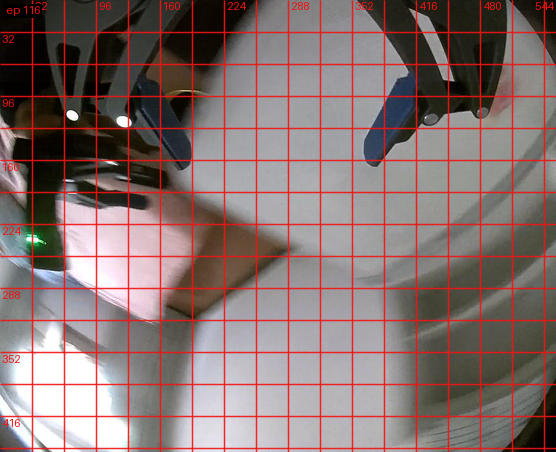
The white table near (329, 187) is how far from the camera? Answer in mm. 252 millimeters
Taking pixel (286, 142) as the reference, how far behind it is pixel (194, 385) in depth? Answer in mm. 1147 millimeters
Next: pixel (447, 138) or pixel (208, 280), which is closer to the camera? pixel (447, 138)
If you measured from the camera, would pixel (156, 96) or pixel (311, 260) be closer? pixel (156, 96)
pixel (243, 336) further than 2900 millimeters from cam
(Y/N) N
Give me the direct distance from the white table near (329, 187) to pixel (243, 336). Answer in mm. 1255 millimeters
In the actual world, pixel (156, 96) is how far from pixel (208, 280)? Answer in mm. 2037 millimeters
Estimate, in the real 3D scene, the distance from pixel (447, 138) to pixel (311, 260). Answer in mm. 951 millimeters
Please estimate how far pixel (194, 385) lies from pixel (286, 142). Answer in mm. 2058 millimeters
